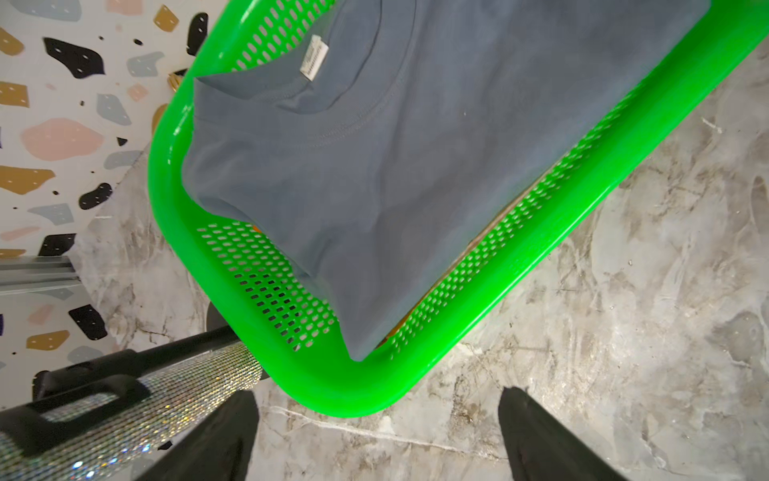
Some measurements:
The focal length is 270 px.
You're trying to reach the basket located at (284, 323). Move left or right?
Left
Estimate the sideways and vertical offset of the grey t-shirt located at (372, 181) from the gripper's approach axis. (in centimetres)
Left 0.6 cm and up 3.7 cm
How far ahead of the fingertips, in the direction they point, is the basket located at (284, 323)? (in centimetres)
Roughly 10.3 cm
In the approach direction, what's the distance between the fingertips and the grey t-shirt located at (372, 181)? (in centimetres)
Roughly 14.3 cm
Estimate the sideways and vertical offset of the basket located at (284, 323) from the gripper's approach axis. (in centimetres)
Left 7.6 cm and down 5.9 cm
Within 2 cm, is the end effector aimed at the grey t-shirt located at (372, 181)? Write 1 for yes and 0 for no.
0
